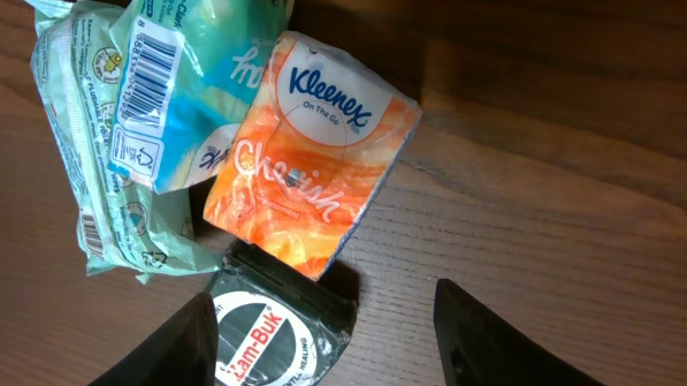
Fingertips: closer than 2 cm to the orange Kleenex pack at pixel <330, 122>?
1) Yes 2) No
Answer:
2)
What is the up/down distance the TCP must travel in the tool frame to align with the barcoded teal packet at pixel <201, 23>?
1) up by 6.8 cm 2) down by 6.8 cm
Answer:
1)
if the hand moves 10 cm straight ahead, does it still fall short of the green packet at pixel <136, 226>
1) Yes 2) No
Answer:
2)
Do I correct left or right to get aligned with the barcoded teal packet at pixel <201, 23>?
1) left 2) right
Answer:
1)
